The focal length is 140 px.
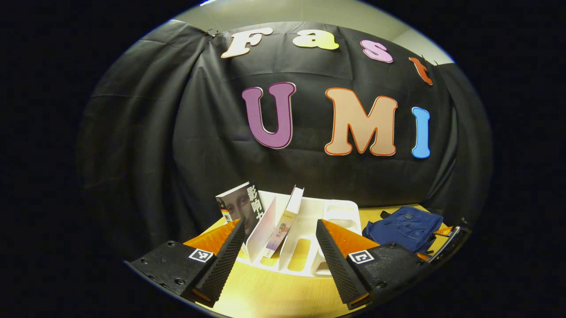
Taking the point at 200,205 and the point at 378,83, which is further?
the point at 200,205

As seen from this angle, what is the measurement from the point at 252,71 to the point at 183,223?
0.955 meters

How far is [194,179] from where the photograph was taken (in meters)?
0.599

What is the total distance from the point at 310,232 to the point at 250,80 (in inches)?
30.86

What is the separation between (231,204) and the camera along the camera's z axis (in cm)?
32.6

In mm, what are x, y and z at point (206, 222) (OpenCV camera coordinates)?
(-439, 394, 661)

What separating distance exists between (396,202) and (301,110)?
749 millimetres

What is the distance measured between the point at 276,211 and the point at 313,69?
684mm

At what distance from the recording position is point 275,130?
0.586 meters

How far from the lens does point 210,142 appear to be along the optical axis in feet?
2.022

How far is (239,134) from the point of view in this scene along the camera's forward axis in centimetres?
62.8

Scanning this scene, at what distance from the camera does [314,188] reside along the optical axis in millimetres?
644

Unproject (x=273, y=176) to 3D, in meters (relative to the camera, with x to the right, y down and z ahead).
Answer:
(-0.048, 0.077, 0.667)

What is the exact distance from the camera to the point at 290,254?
36.4 centimetres

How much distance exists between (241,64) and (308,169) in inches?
27.37

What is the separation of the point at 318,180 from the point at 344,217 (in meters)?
0.294

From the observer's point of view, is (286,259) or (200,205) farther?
(200,205)

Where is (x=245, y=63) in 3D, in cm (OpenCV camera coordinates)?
(-19.2, -57.5, 53.7)

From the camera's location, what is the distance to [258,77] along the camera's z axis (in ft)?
1.776

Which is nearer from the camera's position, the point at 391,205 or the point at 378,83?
the point at 378,83

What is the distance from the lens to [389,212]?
0.551m
